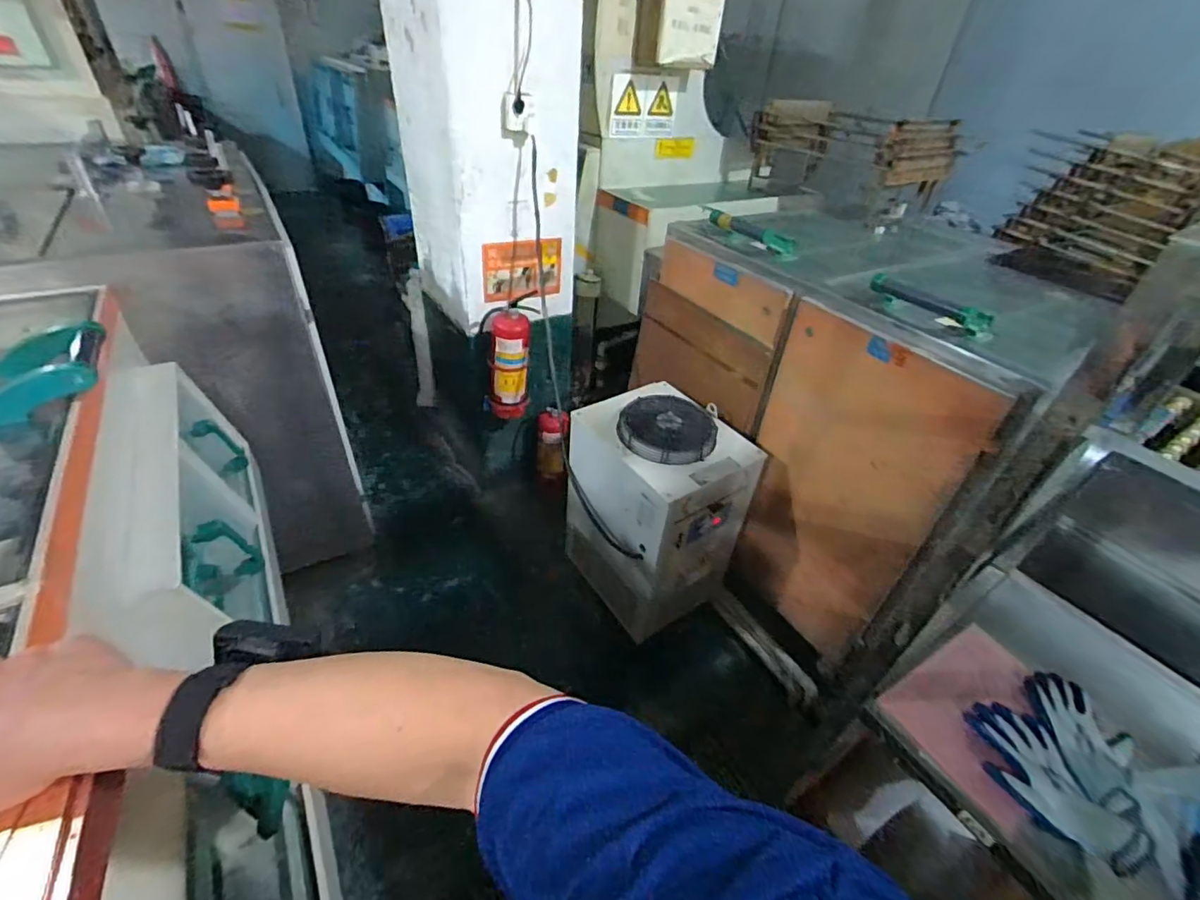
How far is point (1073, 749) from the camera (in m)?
0.798
